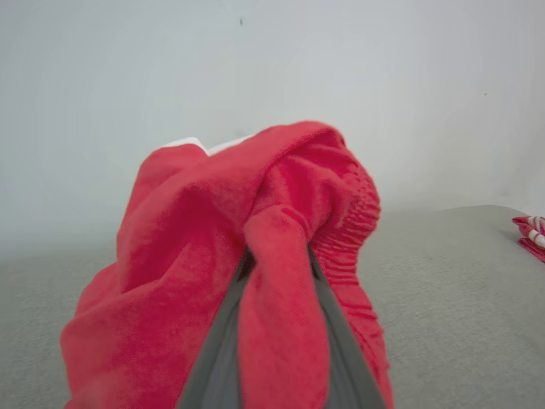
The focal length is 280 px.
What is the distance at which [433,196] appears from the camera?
0.748 meters

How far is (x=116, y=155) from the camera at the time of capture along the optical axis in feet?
1.332

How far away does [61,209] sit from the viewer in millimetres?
413

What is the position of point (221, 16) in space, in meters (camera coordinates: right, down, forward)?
(-0.068, -0.248, 0.370)

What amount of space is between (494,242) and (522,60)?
0.476 metres

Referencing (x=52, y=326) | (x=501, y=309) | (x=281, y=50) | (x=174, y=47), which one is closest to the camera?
(x=52, y=326)

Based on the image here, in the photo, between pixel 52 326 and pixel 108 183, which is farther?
pixel 108 183

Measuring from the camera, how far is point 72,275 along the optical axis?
0.271m

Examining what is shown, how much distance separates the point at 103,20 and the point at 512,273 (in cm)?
61.6

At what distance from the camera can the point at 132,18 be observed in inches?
13.24

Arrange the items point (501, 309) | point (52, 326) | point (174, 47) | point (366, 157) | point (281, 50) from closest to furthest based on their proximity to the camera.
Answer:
1. point (52, 326)
2. point (501, 309)
3. point (174, 47)
4. point (281, 50)
5. point (366, 157)

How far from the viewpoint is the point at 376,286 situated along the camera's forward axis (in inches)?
11.86

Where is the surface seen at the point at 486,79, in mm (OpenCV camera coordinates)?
(466, -274, 602)

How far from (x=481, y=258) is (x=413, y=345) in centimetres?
22.8

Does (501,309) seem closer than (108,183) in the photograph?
Yes

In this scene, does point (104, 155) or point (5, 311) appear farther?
point (104, 155)

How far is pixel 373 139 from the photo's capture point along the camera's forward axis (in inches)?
22.40

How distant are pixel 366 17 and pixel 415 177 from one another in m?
0.385

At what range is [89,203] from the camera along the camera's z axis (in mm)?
424

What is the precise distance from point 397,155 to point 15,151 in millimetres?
673

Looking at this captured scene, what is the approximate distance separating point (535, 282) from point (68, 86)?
660mm

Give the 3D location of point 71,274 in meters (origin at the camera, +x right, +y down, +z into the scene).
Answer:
(-0.205, 0.071, 0.273)

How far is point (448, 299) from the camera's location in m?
0.299
